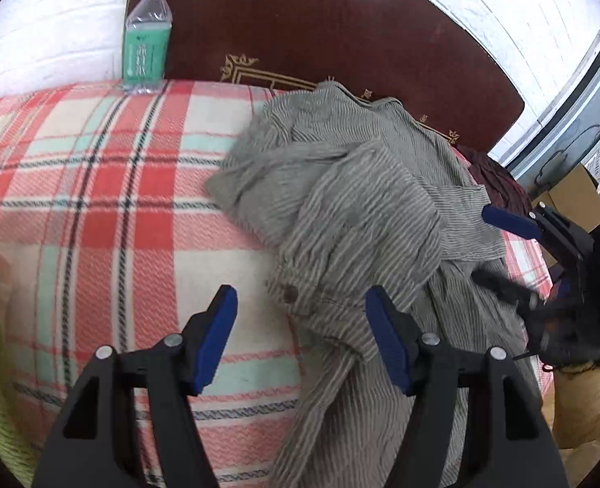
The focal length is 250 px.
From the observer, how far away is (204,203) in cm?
19.6

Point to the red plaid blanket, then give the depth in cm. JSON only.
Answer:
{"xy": [107, 199], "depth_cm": 16.2}

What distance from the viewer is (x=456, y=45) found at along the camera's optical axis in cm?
26.2

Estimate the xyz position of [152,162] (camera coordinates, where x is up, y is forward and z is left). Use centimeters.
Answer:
(7.3, 19.3, 13.5)

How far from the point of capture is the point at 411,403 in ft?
0.534

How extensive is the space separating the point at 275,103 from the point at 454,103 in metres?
0.387

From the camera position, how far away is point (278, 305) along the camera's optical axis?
0.573 ft

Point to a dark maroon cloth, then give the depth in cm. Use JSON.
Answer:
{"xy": [498, 179], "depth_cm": 48.3}

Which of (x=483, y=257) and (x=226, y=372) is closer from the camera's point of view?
(x=226, y=372)

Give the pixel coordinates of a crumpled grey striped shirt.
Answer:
[351, 199]

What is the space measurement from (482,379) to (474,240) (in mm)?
303

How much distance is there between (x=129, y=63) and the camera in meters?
0.193

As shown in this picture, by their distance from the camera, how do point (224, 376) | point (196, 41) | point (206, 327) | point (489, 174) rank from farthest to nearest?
point (489, 174) > point (196, 41) > point (224, 376) > point (206, 327)

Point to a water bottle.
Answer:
(147,32)

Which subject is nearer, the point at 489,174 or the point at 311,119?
the point at 311,119

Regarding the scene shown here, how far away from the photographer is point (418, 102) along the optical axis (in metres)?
0.375

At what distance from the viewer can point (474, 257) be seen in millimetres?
276

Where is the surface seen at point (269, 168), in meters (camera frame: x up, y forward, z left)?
(0.068, 0.219, 0.028)

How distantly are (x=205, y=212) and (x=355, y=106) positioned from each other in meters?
0.255

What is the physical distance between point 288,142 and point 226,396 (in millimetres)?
228

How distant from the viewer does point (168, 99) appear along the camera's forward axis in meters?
0.238

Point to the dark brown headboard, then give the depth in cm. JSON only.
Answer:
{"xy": [351, 32], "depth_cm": 24.8}
